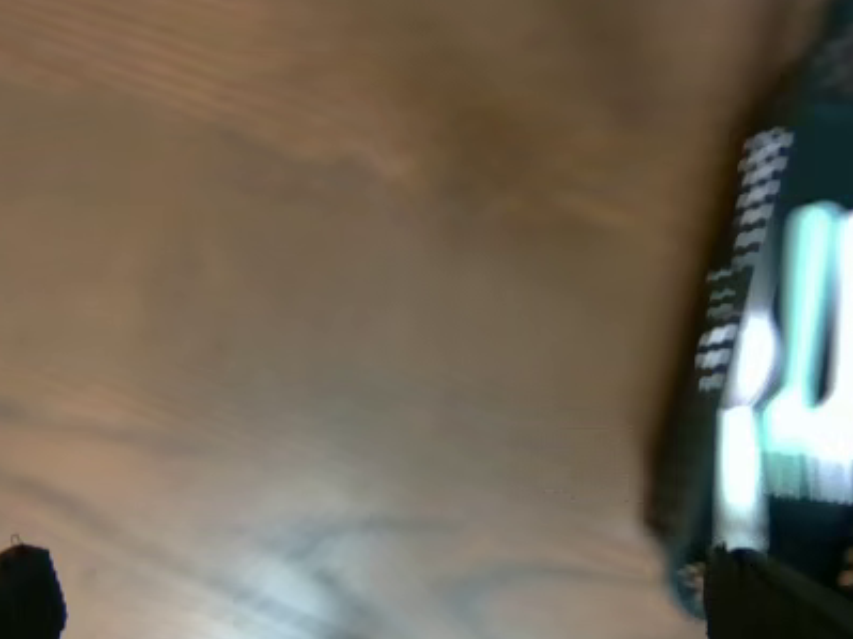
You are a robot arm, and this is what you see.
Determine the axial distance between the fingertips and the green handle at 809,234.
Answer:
Roughly 29.6 cm ahead of the tips.
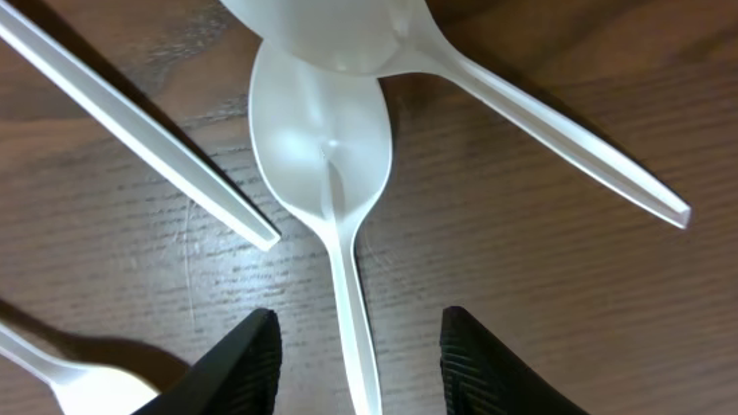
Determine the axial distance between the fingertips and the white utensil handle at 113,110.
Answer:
Roughly 4.7 cm ahead of the tips.
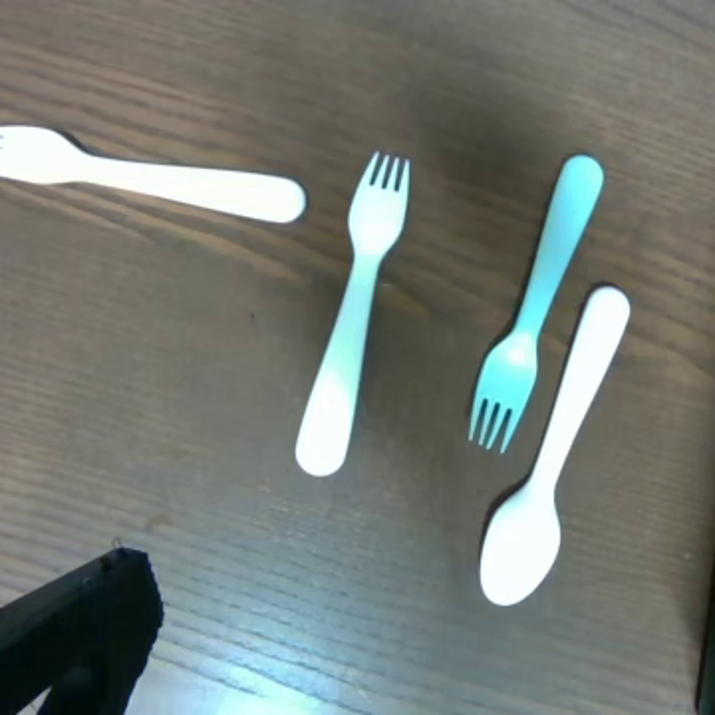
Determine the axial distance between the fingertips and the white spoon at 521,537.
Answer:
Roughly 15.7 cm ahead of the tips.
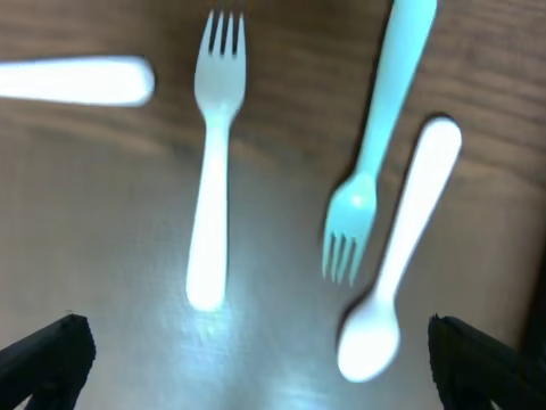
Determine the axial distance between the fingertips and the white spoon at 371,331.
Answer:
Roughly 9.1 cm ahead of the tips.
